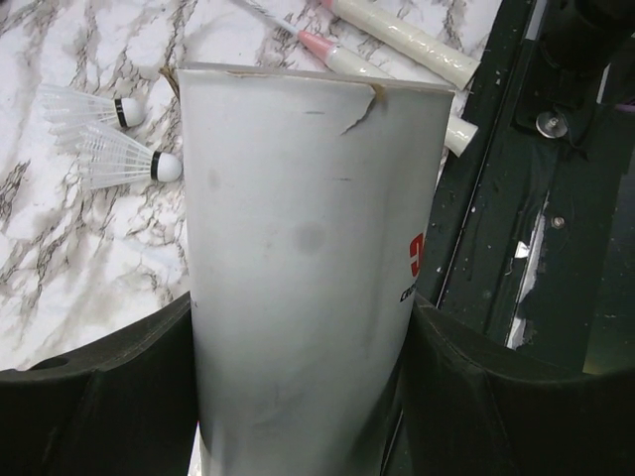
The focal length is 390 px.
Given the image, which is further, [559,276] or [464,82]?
[464,82]

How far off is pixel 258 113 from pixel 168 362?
0.064m

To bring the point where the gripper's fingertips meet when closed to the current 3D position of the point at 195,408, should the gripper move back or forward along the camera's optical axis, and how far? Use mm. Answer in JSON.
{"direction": "back", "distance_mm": 34}

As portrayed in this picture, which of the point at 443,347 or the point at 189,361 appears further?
the point at 189,361

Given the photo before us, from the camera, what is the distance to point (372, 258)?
8.1cm

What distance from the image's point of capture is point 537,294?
33.2cm

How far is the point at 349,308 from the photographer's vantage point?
0.272ft

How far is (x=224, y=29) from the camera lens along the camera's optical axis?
414 mm

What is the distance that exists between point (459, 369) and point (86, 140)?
0.404m

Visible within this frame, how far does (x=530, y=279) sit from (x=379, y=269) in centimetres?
30.5

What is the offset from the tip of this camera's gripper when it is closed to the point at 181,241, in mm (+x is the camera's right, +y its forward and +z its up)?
(-120, 202, 20)

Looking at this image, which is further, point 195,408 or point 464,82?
point 464,82

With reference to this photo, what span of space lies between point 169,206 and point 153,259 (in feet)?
0.167

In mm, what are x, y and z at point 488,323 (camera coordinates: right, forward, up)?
(143, 328, -69)

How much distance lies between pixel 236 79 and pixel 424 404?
85 millimetres

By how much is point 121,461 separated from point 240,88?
0.243 feet

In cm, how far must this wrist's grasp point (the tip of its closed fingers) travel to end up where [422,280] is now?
21.7

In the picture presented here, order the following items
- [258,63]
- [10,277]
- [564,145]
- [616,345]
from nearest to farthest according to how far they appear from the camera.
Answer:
[616,345]
[10,277]
[564,145]
[258,63]

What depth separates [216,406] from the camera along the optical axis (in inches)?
3.88

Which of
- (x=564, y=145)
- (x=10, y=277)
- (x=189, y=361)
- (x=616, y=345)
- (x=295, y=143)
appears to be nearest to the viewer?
(x=295, y=143)

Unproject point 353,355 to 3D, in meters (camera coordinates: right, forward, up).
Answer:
(0.008, 0.088, -0.026)

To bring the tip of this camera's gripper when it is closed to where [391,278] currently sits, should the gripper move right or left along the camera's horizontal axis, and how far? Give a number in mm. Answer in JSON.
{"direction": "right", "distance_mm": 22}

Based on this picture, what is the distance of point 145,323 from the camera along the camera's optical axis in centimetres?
10.1

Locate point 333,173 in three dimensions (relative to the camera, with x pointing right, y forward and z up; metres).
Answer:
(0.003, 0.071, 0.013)

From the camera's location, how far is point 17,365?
324 mm

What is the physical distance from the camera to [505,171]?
366 millimetres

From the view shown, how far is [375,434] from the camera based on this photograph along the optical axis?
107 millimetres
